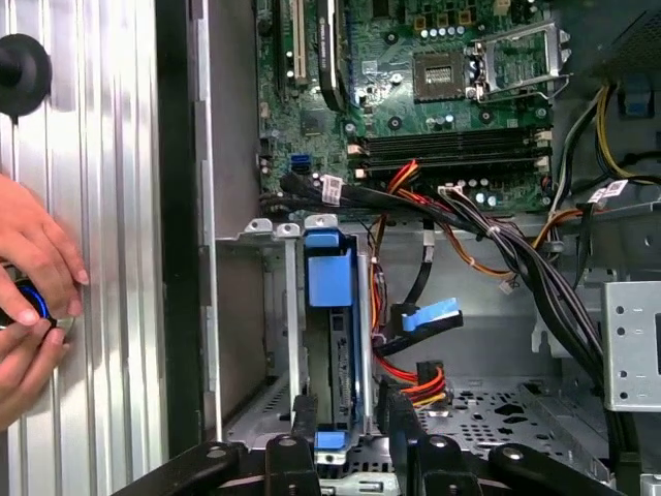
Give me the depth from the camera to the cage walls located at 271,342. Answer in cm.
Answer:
37.5 cm
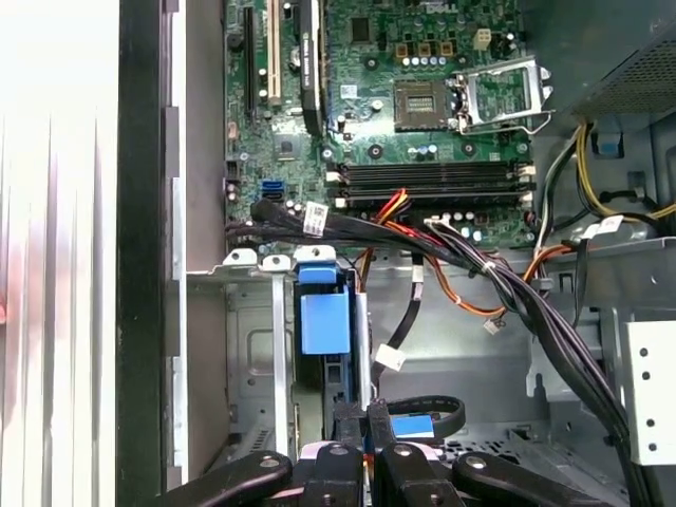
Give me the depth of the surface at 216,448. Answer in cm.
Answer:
27.9 cm
